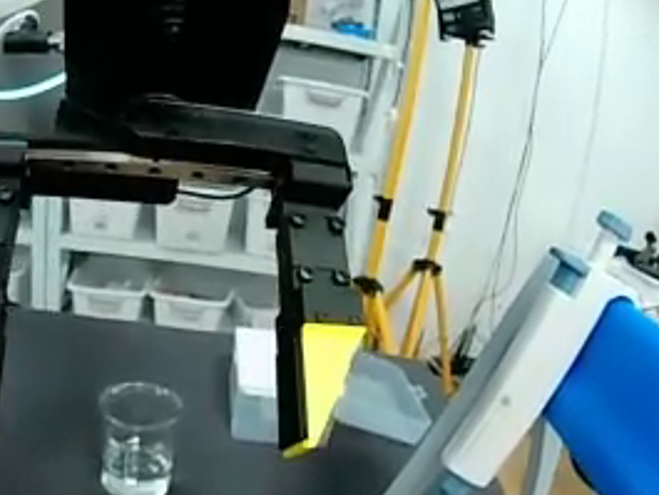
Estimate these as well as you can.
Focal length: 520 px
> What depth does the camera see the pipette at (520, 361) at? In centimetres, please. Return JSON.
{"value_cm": 22.8}
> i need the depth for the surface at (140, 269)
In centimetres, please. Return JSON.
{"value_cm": 207.5}
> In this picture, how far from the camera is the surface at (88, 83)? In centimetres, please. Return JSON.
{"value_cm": 15.8}
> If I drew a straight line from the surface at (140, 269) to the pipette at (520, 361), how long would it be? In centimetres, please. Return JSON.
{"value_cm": 204.1}
